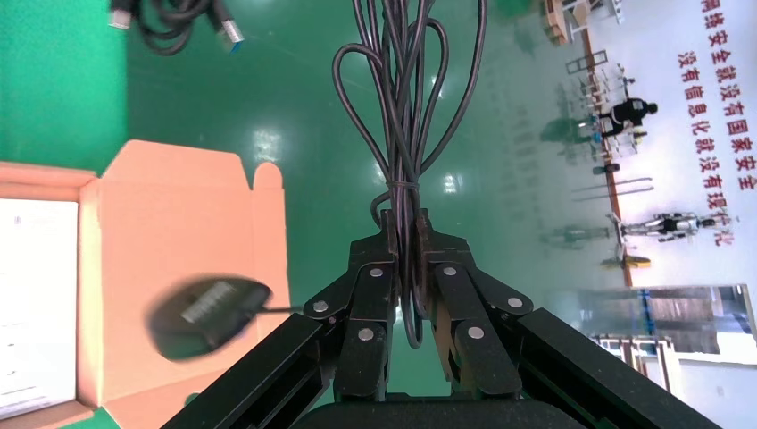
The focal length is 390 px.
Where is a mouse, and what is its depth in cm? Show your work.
Position in the image: (204, 314)
Edge pixels: (153, 338), (266, 285)
Size in pixels = √((266 - 153)² + (338 - 285)²) = 125 px
True size ≈ 14.5 cm
Distance from the camera = focal length · true size / size in pixels = 390 · 14.5 / 125 = 45.2 cm
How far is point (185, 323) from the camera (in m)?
0.438
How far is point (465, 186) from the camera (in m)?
1.371
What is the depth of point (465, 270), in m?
0.116
